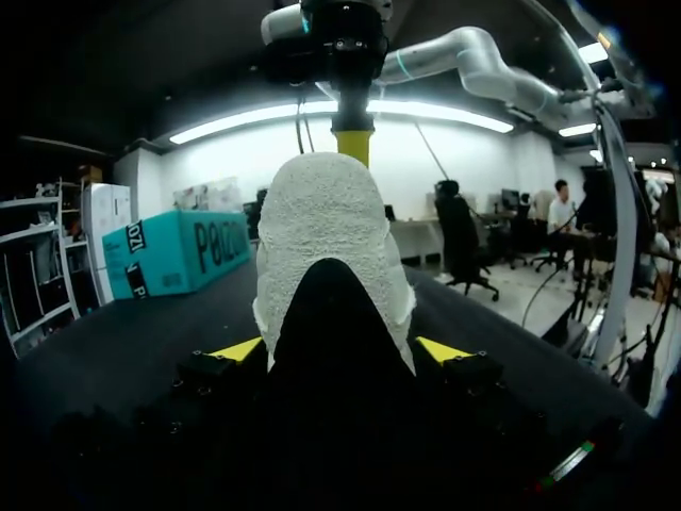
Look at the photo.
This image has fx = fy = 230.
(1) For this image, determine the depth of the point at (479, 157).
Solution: Roughly 3.18m.
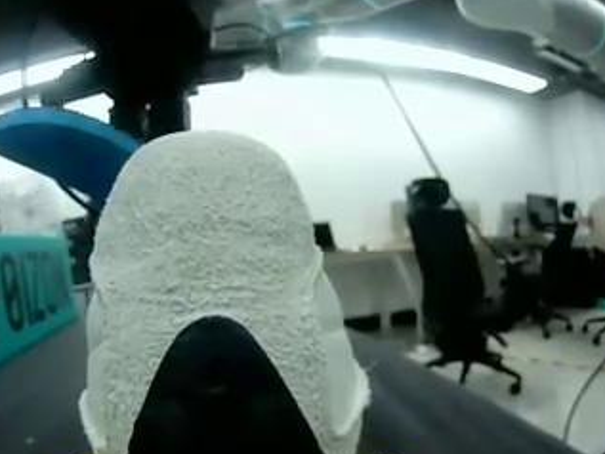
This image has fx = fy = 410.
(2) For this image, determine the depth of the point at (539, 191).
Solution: Roughly 4.10m.
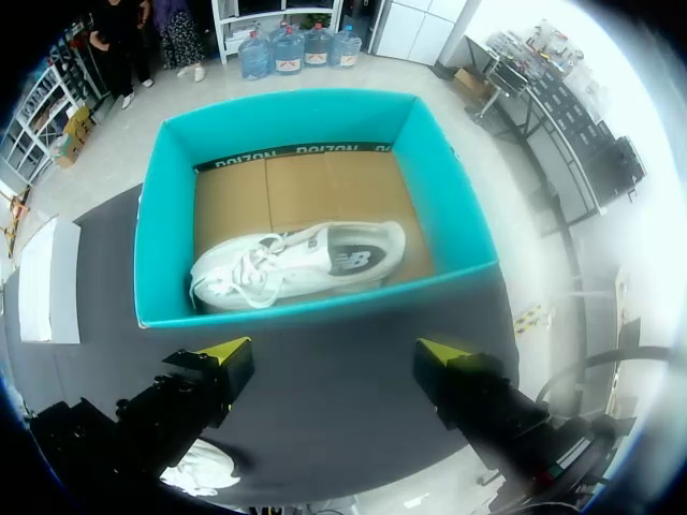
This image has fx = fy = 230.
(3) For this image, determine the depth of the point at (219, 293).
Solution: Roughly 0.26m.
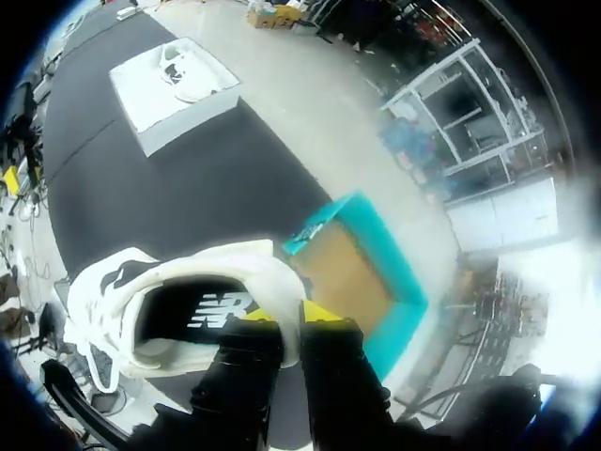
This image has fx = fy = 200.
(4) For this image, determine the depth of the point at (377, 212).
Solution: Roughly 0.40m.
